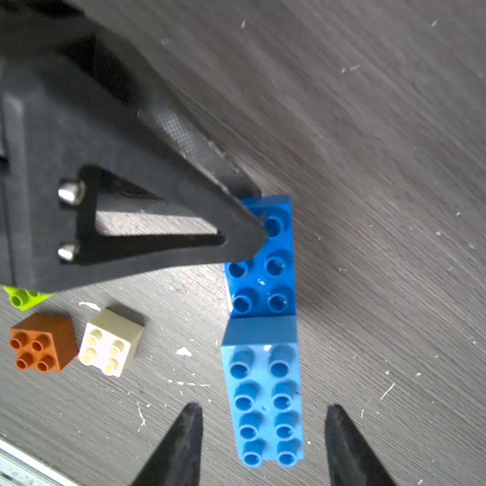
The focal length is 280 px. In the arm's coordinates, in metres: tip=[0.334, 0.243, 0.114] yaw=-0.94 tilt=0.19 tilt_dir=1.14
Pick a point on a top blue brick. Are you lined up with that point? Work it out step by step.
Top blue brick: at (260, 281)
Where the gripper would land: (295, 373)
Offset right in the image: about -0.017 m
Offset up in the image: about 0.031 m
Image right, in the arm's axes = (cos(yaw), sin(yaw)) = (cos(-0.94), sin(-0.94)) = (0.590, -0.808)
Image up, in the arm's axes = (-sin(yaw), cos(yaw)) = (0.808, 0.590)
Move = offset right * image right + offset up * image up = -0.017 * (0.590, -0.808) + 0.031 * (0.808, 0.590) = (0.015, 0.032) m
Goal = tip + move = (0.334, 0.243) + (0.015, 0.032) = (0.349, 0.275) m
Length of the move = sqrt(0.015^2 + 0.032^2) = 0.035 m
Lined up (within 0.02 m)? 0.035 >= 0.02, so no
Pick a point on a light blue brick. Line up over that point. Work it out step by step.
Light blue brick: at (260, 342)
Where the gripper would land: (295, 373)
Offset right in the image: about -0.014 m
Offset up in the image: about 0.013 m
Image right, in the arm's axes = (cos(yaw), sin(yaw)) = (cos(-0.94), sin(-0.94)) = (0.590, -0.808)
Image up, in the arm's axes = (-sin(yaw), cos(yaw)) = (0.808, 0.590)
Move = offset right * image right + offset up * image up = -0.014 * (0.590, -0.808) + 0.013 * (0.808, 0.590) = (0.002, 0.019) m
Goal = tip + move = (0.334, 0.243) + (0.002, 0.019) = (0.336, 0.262) m
Length of the move = sqrt(0.002^2 + 0.019^2) = 0.019 m
Lined up already (within 0.02 m)? 0.019 < 0.02, so yes
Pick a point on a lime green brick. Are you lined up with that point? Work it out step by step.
Lime green brick: at (23, 300)
Where the gripper would land: (295, 373)
Offset right in the image: about -0.178 m
Offset up in the image: about -0.004 m
Image right, in the arm's axes = (cos(yaw), sin(yaw)) = (cos(-0.94), sin(-0.94)) = (0.590, -0.808)
Image up, in the arm's axes = (-sin(yaw), cos(yaw)) = (0.808, 0.590)
Move = offset right * image right + offset up * image up = -0.178 * (0.590, -0.808) + (-0.004) * (0.808, 0.590) = (-0.108, 0.141) m
Goal = tip + move = (0.334, 0.243) + (-0.108, 0.141) = (0.226, 0.384) m
Length of the move = sqrt((-0.108)^2 + 0.141^2) = 0.178 m
Lined up (within 0.02 m)? 0.178 >= 0.02, so no
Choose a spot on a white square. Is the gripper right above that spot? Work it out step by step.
White square: at (111, 332)
Where the gripper would land: (295, 373)
Offset right in the image: about -0.126 m
Offset up in the image: about -0.027 m (measured parallel to the ground, though from here the point appears above the landing spot)
Image right, in the arm's axes = (cos(yaw), sin(yaw)) = (cos(-0.94), sin(-0.94)) = (0.590, -0.808)
Image up, in the arm's axes = (-sin(yaw), cos(yaw)) = (0.808, 0.590)
Move = offset right * image right + offset up * image up = -0.126 * (0.590, -0.808) + (-0.027) * (0.808, 0.590) = (-0.096, 0.086) m
Goal = tip + move = (0.334, 0.243) + (-0.096, 0.086) = (0.238, 0.329) m
Length of the move = sqrt((-0.096)^2 + 0.086^2) = 0.129 m
Lined up (within 0.02 m)? 0.129 >= 0.02, so no
